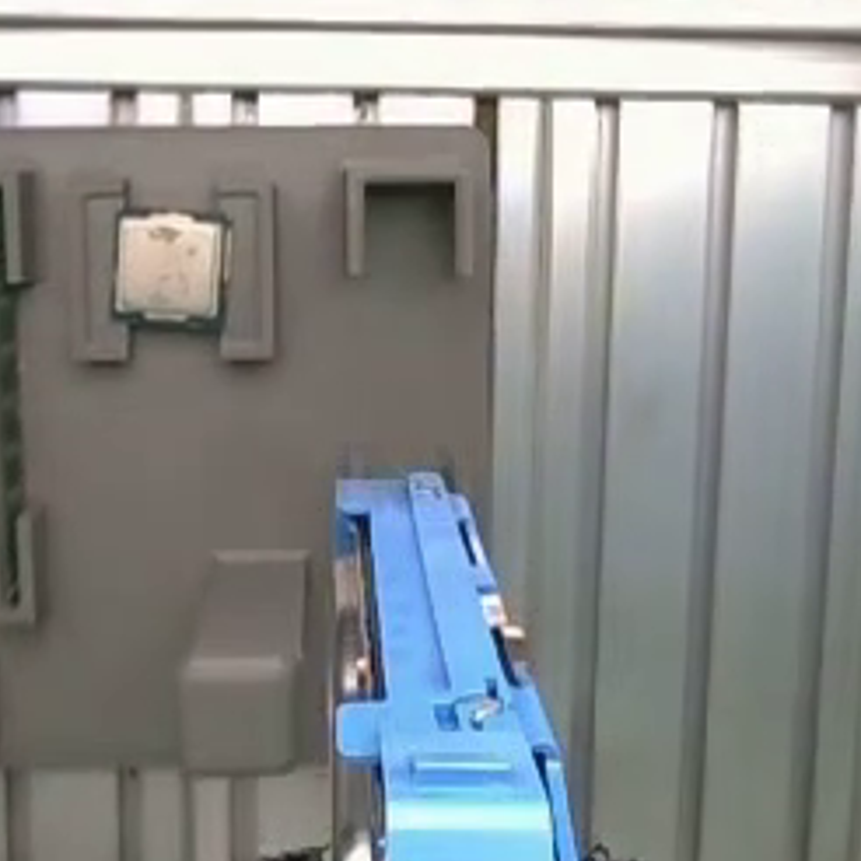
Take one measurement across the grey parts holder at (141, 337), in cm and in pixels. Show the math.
True span ≈ 21.4 cm
Opposite edges: (174, 132), (179, 766)
Apparent span = sqrt((179 - 174)^2 + (766 - 132)^2) = 634 px
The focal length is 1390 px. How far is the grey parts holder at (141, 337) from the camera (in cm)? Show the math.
Depth = focal length * true span / apparent span = 1390 * 21.4 / 634 = 46.9 cm
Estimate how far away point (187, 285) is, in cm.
44.0
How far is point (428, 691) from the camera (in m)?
0.170
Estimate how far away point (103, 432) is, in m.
0.458
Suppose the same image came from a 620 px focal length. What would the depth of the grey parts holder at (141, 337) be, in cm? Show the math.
Depth = focal length * true span / apparent span = 620 * 21.4 / 634 = 20.9 cm
